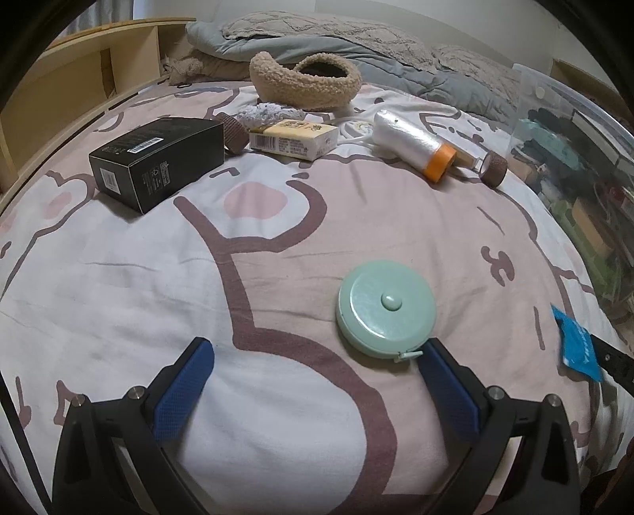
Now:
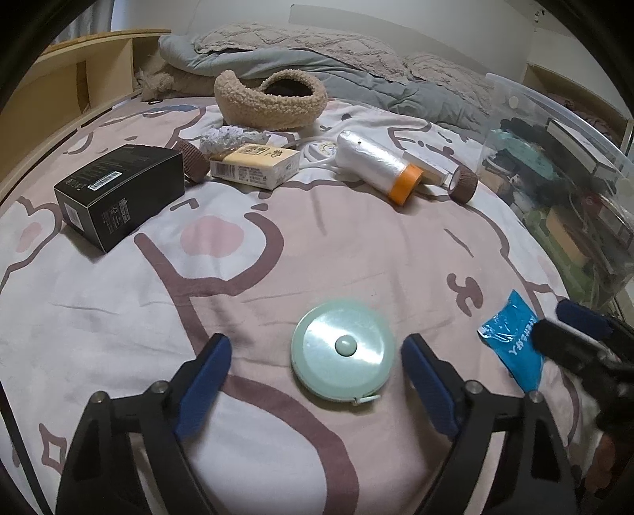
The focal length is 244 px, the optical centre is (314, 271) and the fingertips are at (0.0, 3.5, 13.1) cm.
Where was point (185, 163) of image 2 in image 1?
[225, 133]
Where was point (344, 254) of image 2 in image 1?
[384, 221]
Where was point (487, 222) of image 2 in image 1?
[516, 206]
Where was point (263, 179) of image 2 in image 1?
[304, 150]
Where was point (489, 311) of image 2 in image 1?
[520, 286]
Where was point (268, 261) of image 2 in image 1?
[311, 223]
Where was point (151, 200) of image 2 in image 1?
[191, 167]
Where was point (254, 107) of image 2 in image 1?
[292, 85]
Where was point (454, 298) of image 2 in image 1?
[488, 268]
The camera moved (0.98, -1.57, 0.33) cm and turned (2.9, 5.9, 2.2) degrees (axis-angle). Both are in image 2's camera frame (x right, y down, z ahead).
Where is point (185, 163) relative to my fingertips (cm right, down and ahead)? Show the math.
Match in image 1: (225, 133)
Lens distortion: too large to triangulate
Depth by eye ≈ 18.4 cm
Right of the camera ≈ -11.8 cm
Down from the camera ≈ -10.0 cm
From the fingertips = (right, down, depth) − fingertips = (-11.8, -10.0, 18.4) − (0.0, 3.5, 13.1) = (-11.8, -13.5, 5.3) cm
Between the fingers? no
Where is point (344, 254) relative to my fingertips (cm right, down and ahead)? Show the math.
Match in image 1: (384, 221)
Lens distortion: too large to triangulate
Depth by eye ≈ 15.8 cm
Right of the camera = (x − centre x) × depth / focal length = (344 − 314) × 15.8 / 244 = 1.9 cm
Down from the camera = (y − centre y) × depth / focal length = (254 − 271) × 15.8 / 244 = -1.1 cm
From the fingertips = (right, down, depth) − fingertips = (1.9, -1.1, 15.8) − (0.0, 3.5, 13.1) = (1.9, -4.6, 2.7) cm
Between the fingers? no
